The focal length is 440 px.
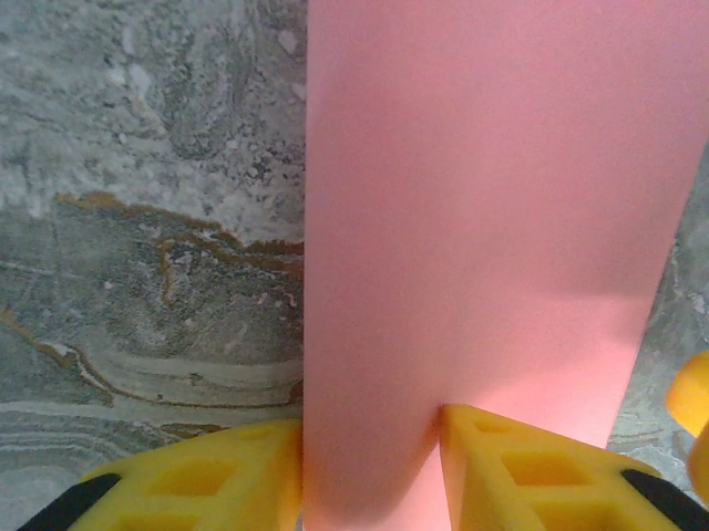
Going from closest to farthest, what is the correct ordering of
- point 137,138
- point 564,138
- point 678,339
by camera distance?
point 137,138, point 564,138, point 678,339

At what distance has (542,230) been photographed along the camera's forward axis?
0.087 m

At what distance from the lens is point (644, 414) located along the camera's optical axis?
0.416 feet

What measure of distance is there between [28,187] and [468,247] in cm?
7.0

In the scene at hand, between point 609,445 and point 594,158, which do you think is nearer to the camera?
point 594,158

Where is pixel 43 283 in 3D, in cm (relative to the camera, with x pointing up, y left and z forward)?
(-0.3, 4.7, 6.4)

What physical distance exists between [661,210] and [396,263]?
2.64 inches

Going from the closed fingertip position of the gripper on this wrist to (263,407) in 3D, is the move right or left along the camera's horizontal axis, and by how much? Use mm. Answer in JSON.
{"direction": "left", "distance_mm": 20}

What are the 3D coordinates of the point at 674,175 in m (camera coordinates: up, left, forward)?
(0.020, -0.070, 0.095)

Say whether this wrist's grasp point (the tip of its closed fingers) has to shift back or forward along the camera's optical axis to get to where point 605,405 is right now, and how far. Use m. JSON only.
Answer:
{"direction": "forward", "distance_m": 0.026}

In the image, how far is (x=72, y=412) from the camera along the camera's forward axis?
72 mm

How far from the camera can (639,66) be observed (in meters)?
0.082

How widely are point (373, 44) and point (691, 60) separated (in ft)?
0.223

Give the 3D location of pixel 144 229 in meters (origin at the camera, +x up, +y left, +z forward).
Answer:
(0.006, 0.033, 0.065)

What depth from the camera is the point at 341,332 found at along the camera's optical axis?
0.252 feet

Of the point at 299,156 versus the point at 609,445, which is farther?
the point at 609,445

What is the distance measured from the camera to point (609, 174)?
0.089 meters

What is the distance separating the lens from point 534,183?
8.2 centimetres

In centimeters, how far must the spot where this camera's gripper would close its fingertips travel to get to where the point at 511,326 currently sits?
3.8

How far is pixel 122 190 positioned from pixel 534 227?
7.3 centimetres

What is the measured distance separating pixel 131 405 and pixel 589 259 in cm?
9.6

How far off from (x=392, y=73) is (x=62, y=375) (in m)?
0.071

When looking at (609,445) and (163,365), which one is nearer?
(163,365)

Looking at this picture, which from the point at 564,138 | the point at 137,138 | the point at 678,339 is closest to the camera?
the point at 137,138

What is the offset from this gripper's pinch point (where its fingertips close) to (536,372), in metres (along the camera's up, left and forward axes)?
(0.010, -0.041, 0.010)

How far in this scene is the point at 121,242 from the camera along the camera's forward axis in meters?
0.065

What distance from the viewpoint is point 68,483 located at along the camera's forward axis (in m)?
0.077
